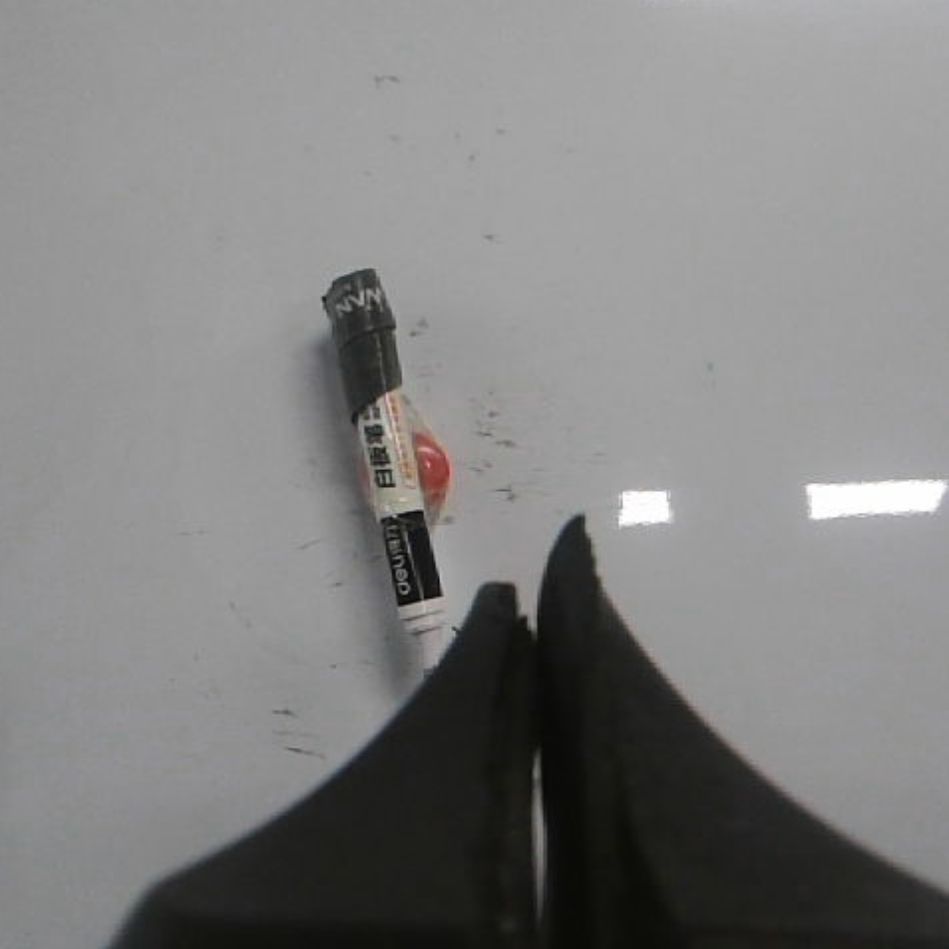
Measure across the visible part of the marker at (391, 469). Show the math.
True size ≈ 1.7 cm
Edge pixels: (367, 476), (419, 463)
Size in the image = sqrt((419 - 367)^2 + (476 - 463)^2) = 54 px
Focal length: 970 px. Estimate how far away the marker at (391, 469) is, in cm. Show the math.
Distance from the camera = focal length * true size / size in the image = 970 * 1.7 / 54 = 30.5 cm
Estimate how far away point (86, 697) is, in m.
0.32
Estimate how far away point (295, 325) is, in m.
0.34
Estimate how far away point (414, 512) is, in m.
0.31
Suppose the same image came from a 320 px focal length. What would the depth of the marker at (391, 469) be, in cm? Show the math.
Distance from the camera = focal length * true size / size in the image = 320 * 1.7 / 54 = 10.1 cm
